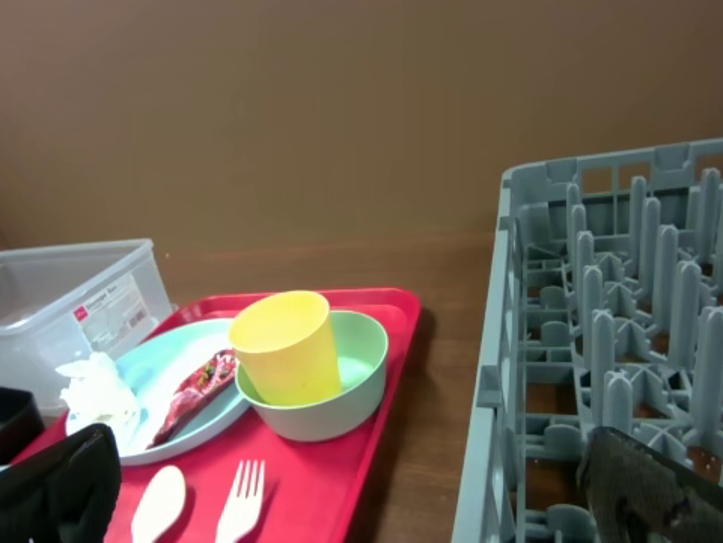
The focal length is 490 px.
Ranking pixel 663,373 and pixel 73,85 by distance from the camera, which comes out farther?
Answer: pixel 73,85
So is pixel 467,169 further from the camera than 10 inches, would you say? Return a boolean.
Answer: true
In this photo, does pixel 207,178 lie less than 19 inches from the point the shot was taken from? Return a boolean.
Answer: false
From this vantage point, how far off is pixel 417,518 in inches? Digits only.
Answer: 11.3
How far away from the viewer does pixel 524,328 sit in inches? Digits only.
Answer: 15.6
